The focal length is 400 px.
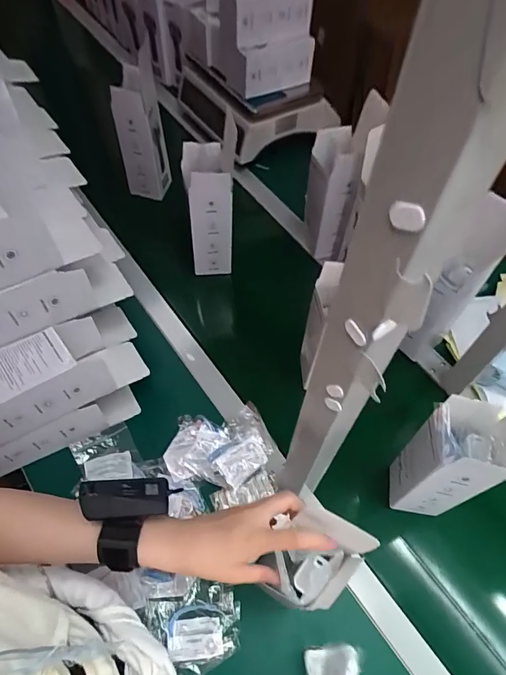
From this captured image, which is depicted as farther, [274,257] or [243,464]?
[274,257]

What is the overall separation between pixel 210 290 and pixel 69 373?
0.508 metres

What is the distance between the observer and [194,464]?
562 millimetres

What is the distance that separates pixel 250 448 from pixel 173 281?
53.2cm

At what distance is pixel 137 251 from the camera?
38.76 inches

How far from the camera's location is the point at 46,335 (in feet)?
1.785

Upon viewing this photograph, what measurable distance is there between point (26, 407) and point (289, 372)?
624 millimetres

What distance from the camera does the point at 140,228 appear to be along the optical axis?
3.234ft

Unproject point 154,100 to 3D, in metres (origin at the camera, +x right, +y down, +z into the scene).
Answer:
(-0.172, -0.384, 0.841)

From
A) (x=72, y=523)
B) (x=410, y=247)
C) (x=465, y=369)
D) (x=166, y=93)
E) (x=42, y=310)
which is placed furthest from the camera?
(x=166, y=93)

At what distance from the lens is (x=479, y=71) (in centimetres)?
15.1

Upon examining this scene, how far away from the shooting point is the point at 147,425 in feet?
2.189

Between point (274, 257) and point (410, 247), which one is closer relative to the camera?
point (410, 247)

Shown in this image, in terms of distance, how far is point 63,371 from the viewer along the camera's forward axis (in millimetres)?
513

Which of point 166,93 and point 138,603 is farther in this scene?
point 166,93

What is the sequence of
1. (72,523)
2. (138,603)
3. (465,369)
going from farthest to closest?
(465,369) → (138,603) → (72,523)

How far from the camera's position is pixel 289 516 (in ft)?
1.171

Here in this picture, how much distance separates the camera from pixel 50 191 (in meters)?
0.592

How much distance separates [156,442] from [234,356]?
0.391 m

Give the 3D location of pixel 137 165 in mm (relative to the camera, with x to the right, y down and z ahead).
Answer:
(-226, -307, 911)

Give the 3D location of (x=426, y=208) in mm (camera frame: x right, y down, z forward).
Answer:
(73, -47, 184)

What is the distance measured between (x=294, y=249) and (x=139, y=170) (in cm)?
35.2

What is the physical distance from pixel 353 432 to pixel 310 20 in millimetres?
813
